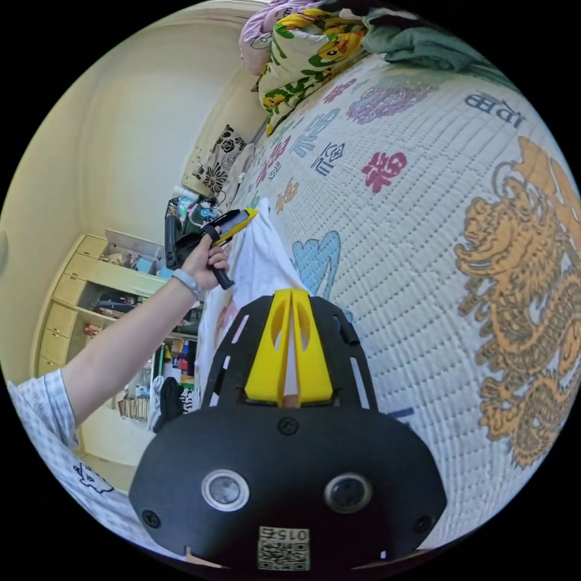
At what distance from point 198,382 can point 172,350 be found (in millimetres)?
2009

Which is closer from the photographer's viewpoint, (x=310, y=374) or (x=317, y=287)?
(x=310, y=374)

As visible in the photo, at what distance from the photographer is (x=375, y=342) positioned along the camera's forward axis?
0.354ft

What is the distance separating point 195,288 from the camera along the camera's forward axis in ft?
0.940

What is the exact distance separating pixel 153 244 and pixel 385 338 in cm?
346.7

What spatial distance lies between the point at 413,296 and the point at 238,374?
4.32 inches

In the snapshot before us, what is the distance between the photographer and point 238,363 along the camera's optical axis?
6.9cm

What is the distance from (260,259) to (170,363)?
2956 millimetres

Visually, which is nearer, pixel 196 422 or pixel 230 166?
pixel 196 422

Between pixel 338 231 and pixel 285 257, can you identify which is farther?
pixel 285 257

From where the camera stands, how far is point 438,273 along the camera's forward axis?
0.081m

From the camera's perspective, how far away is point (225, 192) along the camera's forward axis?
4.445ft

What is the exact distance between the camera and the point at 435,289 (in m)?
0.081

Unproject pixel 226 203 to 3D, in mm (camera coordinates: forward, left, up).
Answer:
(1299, 541, 789)

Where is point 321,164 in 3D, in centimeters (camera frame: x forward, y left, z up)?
(21.7, -4.9, 20.1)

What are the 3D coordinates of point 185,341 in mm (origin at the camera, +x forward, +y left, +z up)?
(2272, 1584, -716)

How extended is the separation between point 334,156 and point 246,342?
262 mm

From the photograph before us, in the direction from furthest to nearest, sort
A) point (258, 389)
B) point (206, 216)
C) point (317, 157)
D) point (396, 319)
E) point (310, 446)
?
point (206, 216), point (317, 157), point (396, 319), point (258, 389), point (310, 446)

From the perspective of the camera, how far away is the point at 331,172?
0.630 feet

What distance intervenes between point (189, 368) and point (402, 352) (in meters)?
3.181

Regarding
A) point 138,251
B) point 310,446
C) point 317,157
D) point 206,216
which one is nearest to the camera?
point 310,446

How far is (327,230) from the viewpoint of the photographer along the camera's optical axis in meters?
0.178

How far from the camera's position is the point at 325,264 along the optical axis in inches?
6.64
